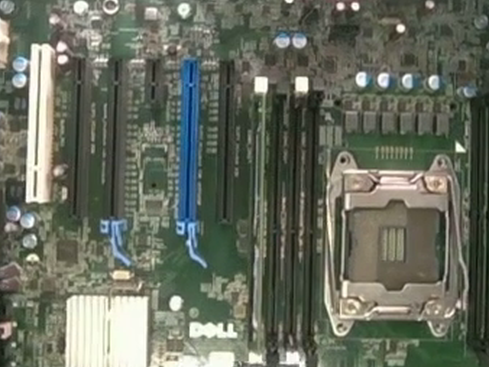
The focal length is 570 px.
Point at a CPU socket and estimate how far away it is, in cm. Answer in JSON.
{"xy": [394, 244], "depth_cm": 32.1}
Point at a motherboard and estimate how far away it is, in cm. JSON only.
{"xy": [281, 172], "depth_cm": 32.1}
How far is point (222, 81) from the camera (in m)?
0.319
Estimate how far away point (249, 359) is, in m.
0.315
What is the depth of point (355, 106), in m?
0.324
